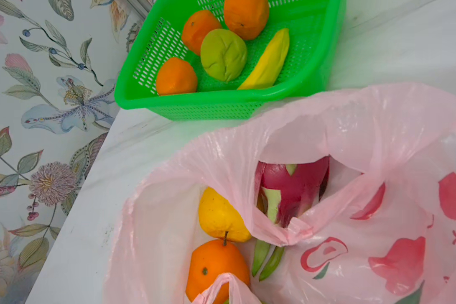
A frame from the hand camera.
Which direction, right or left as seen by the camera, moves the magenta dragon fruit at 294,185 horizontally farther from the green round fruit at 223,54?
right
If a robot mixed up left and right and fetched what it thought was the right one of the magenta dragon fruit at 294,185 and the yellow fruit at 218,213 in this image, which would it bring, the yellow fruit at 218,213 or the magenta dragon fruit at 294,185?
the yellow fruit
